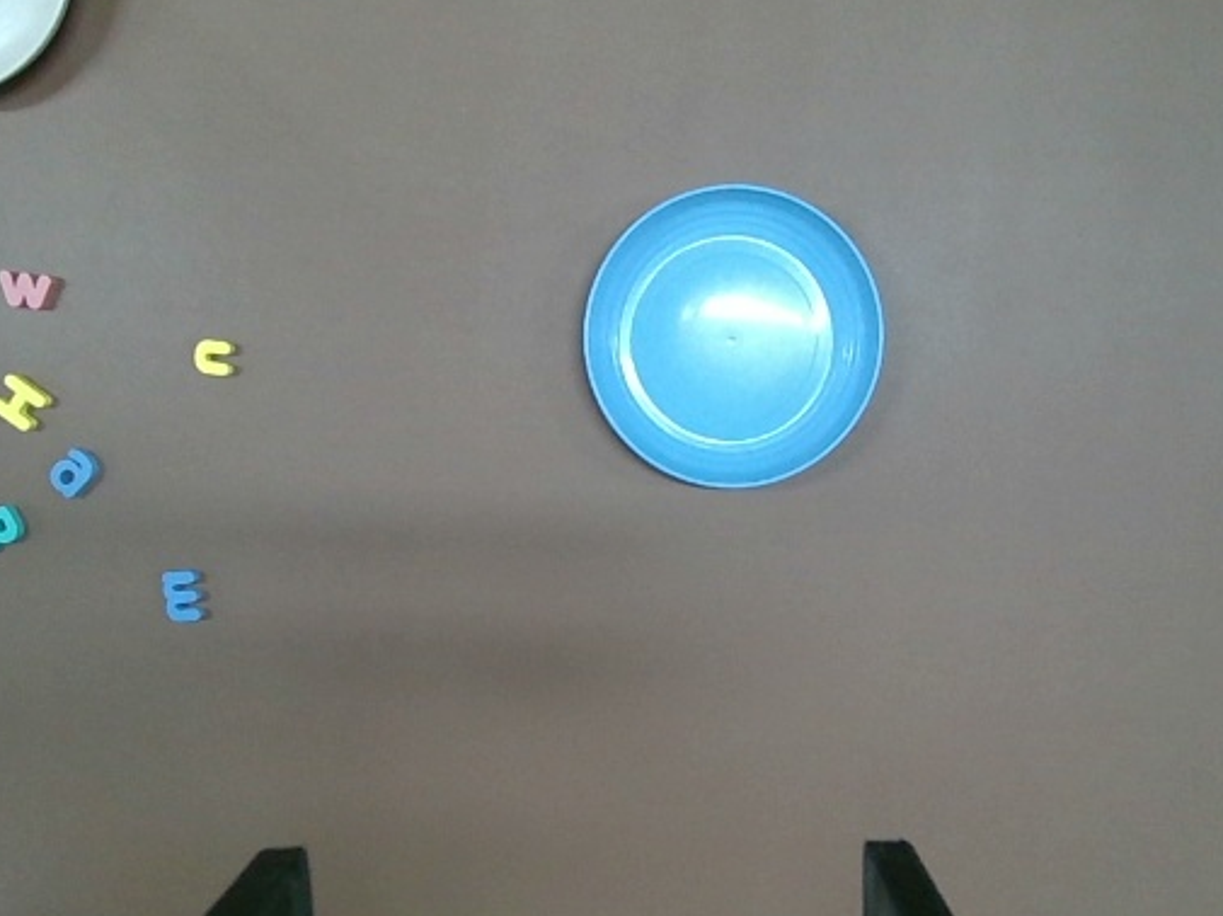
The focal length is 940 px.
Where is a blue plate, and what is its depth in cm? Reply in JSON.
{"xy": [735, 316], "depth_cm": 63.6}
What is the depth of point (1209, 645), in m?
0.662
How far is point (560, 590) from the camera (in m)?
0.669
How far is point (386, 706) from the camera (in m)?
0.683
